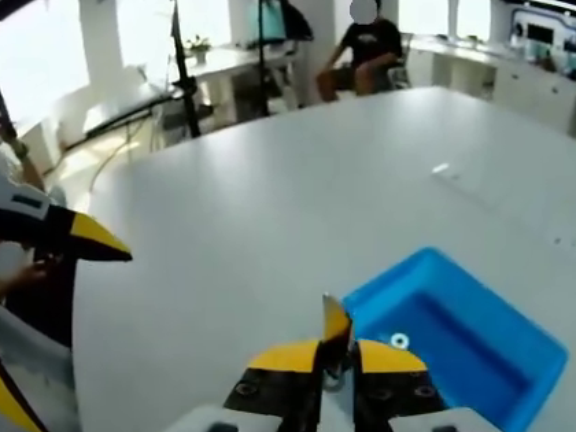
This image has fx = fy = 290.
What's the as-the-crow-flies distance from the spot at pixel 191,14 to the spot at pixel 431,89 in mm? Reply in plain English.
Between the spot at pixel 191,14 and the spot at pixel 431,89, the distance is 3416 mm.

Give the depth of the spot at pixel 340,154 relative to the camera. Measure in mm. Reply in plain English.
The spot at pixel 340,154 is at a depth of 523 mm.

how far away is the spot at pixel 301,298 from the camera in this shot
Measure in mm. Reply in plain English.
The image puts the spot at pixel 301,298 at a depth of 284 mm.

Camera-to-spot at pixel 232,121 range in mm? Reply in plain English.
Measured from the camera, the spot at pixel 232,121 is 2513 mm away.

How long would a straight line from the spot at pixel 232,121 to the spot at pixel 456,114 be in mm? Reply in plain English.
The distance separating the spot at pixel 232,121 and the spot at pixel 456,114 is roughly 2165 mm.

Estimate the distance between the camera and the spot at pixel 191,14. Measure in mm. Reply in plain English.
From the viewpoint of this photo, the spot at pixel 191,14 is 2908 mm away.

